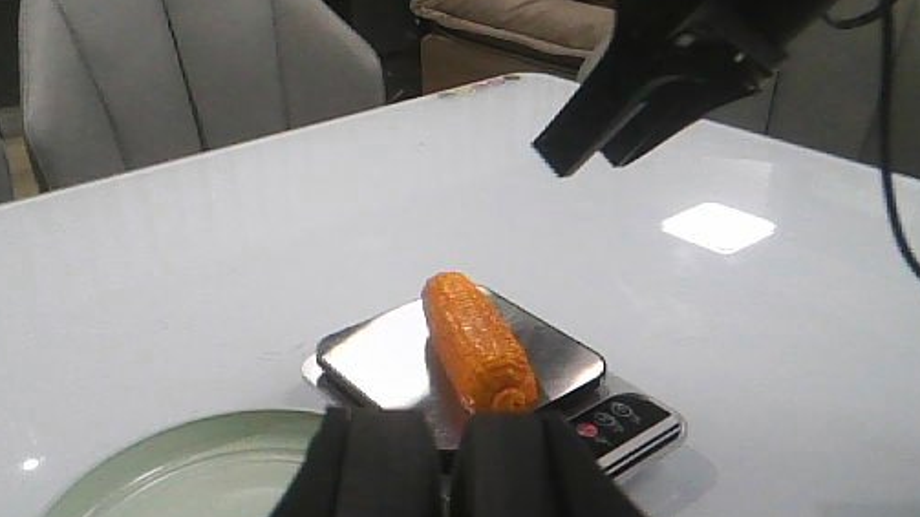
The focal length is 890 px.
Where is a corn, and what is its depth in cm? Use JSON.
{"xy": [476, 346], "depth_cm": 48.3}
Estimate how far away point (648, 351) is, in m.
0.617
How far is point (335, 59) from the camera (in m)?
1.252
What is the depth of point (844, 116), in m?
1.186
